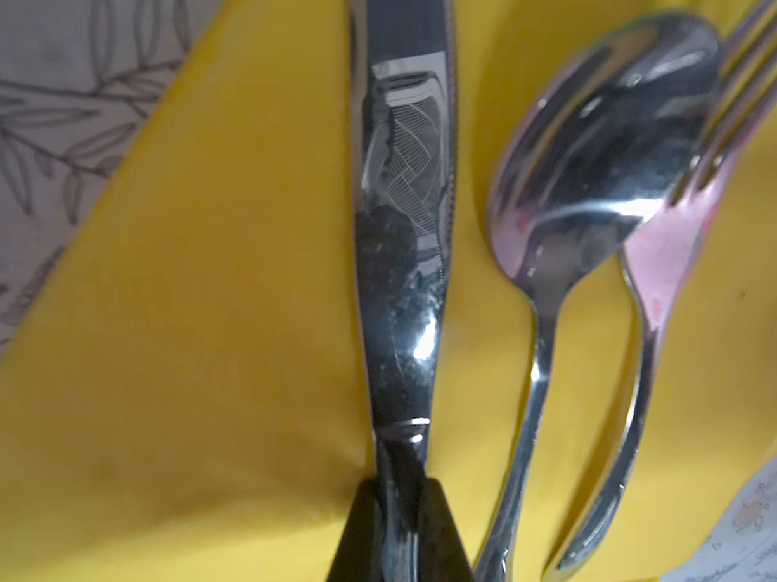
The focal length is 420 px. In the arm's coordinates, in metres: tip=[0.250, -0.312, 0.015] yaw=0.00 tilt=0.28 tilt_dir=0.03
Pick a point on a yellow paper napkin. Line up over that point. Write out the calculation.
Yellow paper napkin: at (149, 470)
Spot straight below the gripper: (392, 488)
Error right in the picture: about -0.045 m
Error up in the picture: about 0.021 m
Picture right, in the arm's axes = (cos(yaw), sin(yaw)) = (cos(0.00), sin(0.00)) = (1.000, 0.000)
Picture up, in the arm's axes = (-sin(yaw), cos(yaw)) = (0.000, 1.000)
Move = error right * picture right + error up * picture up = -0.045 * (1.000, 0.000) + 0.021 * (0.000, 1.000) = (-0.045, 0.021) m
Target = tip + move = (0.250, -0.312) + (-0.045, 0.021) = (0.205, -0.291) m
Distance to move = sqrt((-0.045)^2 + 0.021^2) = 0.050 m
Lined up before the move (within 0.02 m)? 0.050 >= 0.02, so no
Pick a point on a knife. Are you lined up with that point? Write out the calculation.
Knife: at (403, 253)
Spot straight below the gripper: (392, 488)
Error right in the picture: about 0.001 m
Error up in the picture: about 0.057 m
Picture right, in the arm's axes = (cos(yaw), sin(yaw)) = (cos(0.00), sin(0.00)) = (1.000, 0.000)
Picture up, in the arm's axes = (-sin(yaw), cos(yaw)) = (0.000, 1.000)
Move = error right * picture right + error up * picture up = 0.001 * (1.000, 0.000) + 0.057 * (0.000, 1.000) = (0.001, 0.057) m
Target = tip + move = (0.250, -0.312) + (0.001, 0.057) = (0.251, -0.255) m
Distance to move = sqrt(0.001^2 + 0.057^2) = 0.057 m
Lined up (within 0.02 m)? 0.057 >= 0.02, so no
